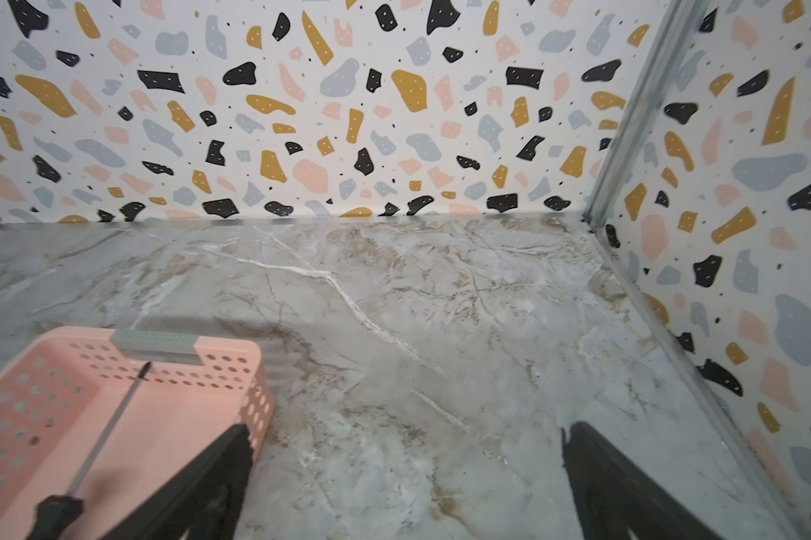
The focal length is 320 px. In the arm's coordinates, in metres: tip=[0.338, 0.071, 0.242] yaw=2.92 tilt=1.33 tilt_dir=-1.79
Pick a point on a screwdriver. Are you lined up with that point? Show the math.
Screwdriver: pixel (58, 509)
Spot straight below the gripper: below the picture
Gap right in the picture: about -0.258 m
Gap up in the picture: about 0.029 m
Picture right, in the arm's axes = (cos(yaw), sin(yaw)) = (cos(2.92), sin(2.92)) = (-0.976, 0.220)
Picture up, in the arm's axes = (-sin(yaw), cos(yaw)) = (-0.220, -0.976)
Move = gap right * picture right + gap up * picture up = -0.258 * (-0.976, 0.220) + 0.029 * (-0.220, -0.976) = (0.245, -0.085) m
New position = tip + move = (0.338, 0.071) + (0.245, -0.085) = (0.583, -0.014) m
Distance to move = sqrt(0.245^2 + (-0.085)^2) = 0.259 m
Lined up (within 0.02 m)? 0.259 >= 0.02, so no
